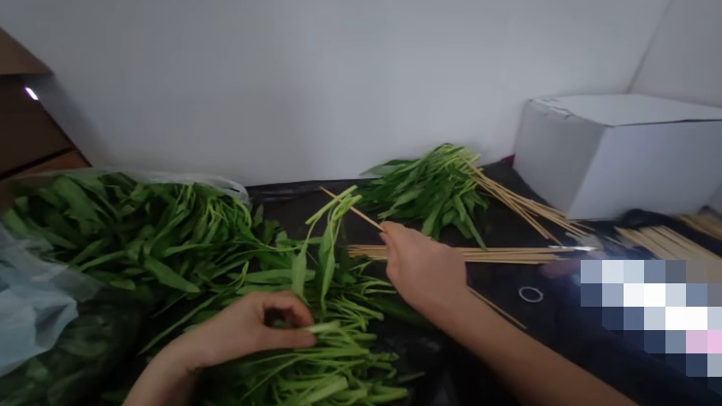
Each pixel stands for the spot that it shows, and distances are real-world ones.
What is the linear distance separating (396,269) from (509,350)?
120 mm

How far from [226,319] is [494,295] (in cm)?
30.7

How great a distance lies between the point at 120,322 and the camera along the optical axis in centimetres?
35.6

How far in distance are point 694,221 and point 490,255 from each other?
0.323 metres

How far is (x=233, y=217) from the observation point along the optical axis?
0.543 m

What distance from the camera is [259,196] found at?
27.31 inches

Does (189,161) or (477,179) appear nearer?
(477,179)

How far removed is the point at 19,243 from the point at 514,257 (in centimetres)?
60.4

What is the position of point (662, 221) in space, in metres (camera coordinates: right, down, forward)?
(0.454, 0.034, 0.481)

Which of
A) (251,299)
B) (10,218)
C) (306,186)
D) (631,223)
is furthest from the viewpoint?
(306,186)

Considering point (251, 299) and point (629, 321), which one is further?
point (629, 321)

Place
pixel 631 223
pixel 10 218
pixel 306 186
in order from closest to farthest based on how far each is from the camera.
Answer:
1. pixel 10 218
2. pixel 631 223
3. pixel 306 186

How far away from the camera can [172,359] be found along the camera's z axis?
256mm

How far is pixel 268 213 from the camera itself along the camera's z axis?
63.5cm

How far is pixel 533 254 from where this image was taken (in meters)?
0.456

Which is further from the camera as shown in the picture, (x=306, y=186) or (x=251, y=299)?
(x=306, y=186)

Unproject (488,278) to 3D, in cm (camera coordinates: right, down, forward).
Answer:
(16.6, 13.0, 41.5)

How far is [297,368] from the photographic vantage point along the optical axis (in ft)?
1.018

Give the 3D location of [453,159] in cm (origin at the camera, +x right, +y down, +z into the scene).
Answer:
(18.3, -11.6, 60.3)

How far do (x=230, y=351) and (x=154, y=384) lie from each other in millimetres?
58

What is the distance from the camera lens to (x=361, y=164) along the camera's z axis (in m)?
0.710

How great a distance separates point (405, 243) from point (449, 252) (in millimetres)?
44

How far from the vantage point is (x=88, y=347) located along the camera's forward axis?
319 mm
